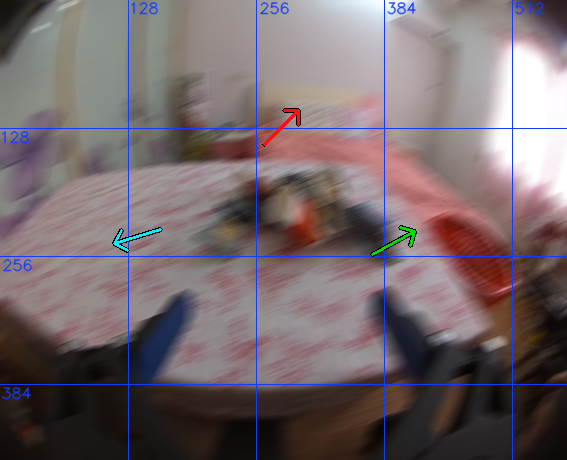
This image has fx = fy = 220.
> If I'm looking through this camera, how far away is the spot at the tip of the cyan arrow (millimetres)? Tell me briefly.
Looks like 303 millimetres.
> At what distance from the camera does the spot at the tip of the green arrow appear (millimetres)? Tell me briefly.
378 millimetres, roughly.
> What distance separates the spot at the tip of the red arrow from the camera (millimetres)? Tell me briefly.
That's 1983 millimetres.
